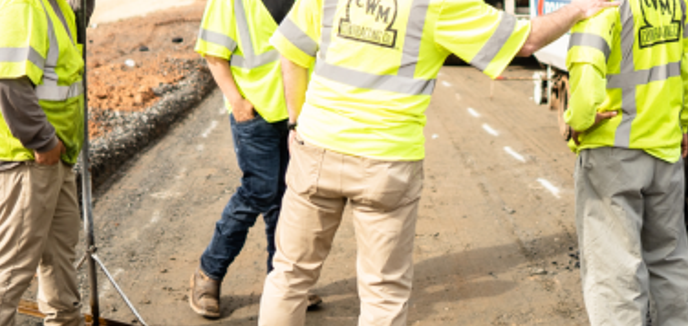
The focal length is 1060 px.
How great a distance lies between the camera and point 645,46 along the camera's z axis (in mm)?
4117

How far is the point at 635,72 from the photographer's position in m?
4.11

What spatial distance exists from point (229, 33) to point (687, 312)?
2.51 metres

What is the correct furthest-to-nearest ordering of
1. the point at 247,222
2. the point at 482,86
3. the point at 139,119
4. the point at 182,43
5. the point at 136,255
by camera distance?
the point at 182,43
the point at 482,86
the point at 139,119
the point at 136,255
the point at 247,222

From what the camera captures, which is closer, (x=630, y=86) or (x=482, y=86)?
(x=630, y=86)

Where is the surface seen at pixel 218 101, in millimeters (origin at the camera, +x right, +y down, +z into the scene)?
(-1700, -849, 14783)

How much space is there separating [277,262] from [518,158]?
19.3 ft

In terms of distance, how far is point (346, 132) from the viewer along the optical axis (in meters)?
3.70

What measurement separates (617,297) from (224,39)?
2.30 metres

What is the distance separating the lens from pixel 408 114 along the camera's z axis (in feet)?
12.2

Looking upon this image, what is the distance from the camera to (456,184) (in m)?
8.48

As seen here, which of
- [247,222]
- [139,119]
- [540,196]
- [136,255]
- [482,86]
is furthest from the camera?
[482,86]

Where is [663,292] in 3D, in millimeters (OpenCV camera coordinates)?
(1294, 525, 4247)

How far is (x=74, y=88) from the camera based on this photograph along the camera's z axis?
4.65 metres

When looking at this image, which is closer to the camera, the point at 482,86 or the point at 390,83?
the point at 390,83

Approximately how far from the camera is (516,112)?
12510 mm

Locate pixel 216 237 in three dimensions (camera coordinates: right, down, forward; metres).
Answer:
(-0.63, 0.37, 5.43)

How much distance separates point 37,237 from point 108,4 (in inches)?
1452

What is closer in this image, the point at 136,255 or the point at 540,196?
the point at 136,255

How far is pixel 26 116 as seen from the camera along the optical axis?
4.31 metres

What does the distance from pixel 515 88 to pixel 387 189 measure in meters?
11.7

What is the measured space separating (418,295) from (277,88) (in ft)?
4.53

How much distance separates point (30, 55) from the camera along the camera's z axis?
4.31 meters
